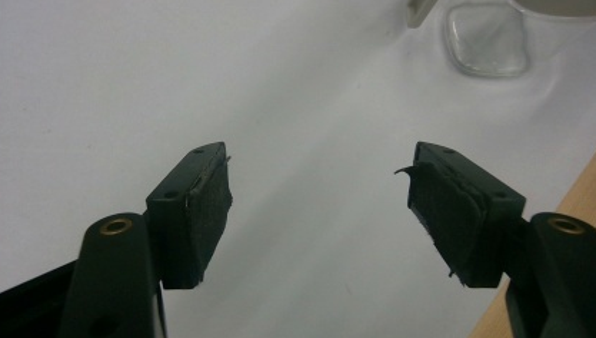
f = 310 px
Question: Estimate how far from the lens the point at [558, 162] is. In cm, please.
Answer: 22.9 cm.

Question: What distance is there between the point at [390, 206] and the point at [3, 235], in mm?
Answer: 258 mm.

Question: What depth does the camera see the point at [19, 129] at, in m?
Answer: 0.222 m.

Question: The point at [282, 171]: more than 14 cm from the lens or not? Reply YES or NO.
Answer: YES.

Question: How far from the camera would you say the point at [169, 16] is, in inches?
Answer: 9.9 in.

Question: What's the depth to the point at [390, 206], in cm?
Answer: 21.6 cm.

